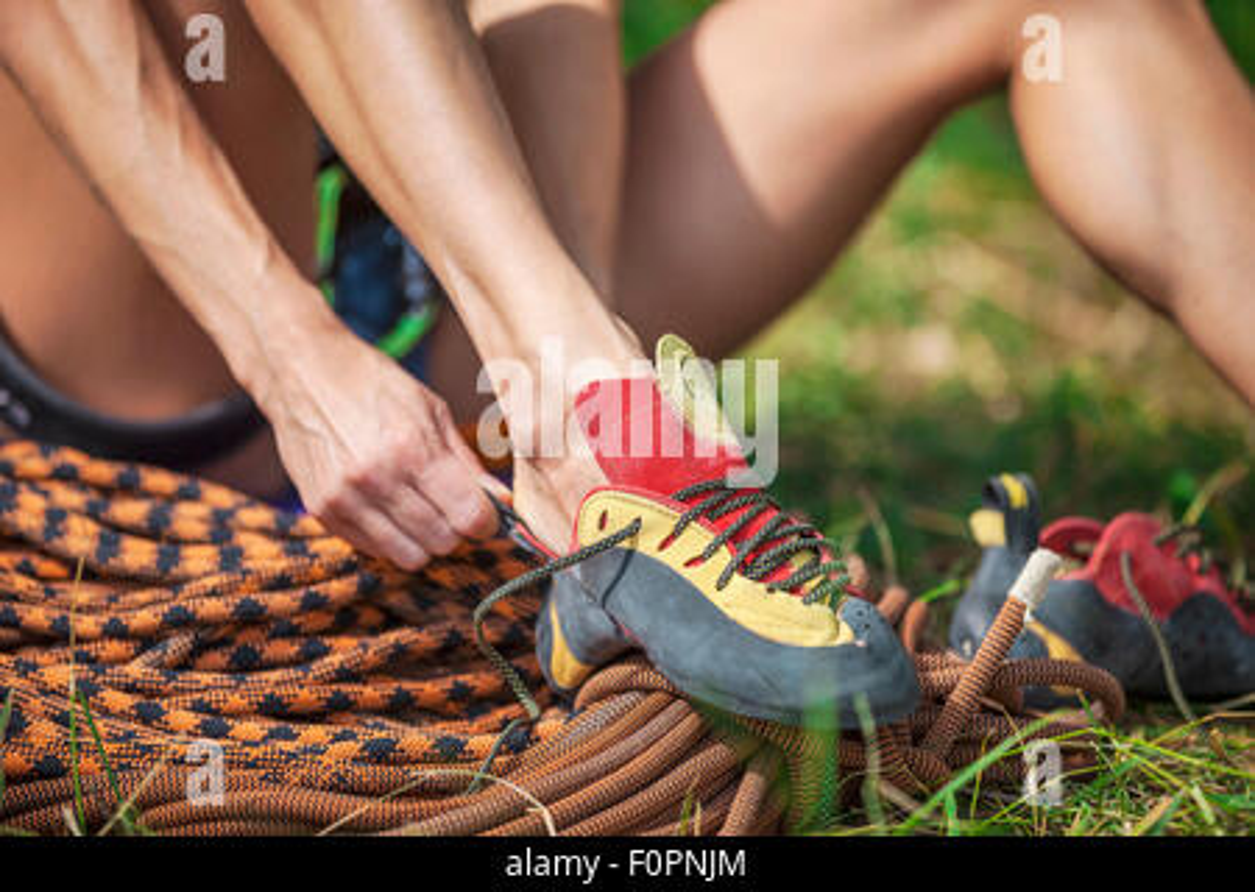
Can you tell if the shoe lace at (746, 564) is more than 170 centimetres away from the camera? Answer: Nope
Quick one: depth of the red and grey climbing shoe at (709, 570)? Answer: 102.7 centimetres
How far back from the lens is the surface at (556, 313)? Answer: 109.5 centimetres
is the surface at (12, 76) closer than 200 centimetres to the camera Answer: Yep
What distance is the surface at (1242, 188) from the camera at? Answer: 119.1 centimetres
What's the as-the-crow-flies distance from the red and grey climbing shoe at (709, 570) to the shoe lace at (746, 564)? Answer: 2.1 centimetres
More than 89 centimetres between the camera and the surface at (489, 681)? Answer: Yep
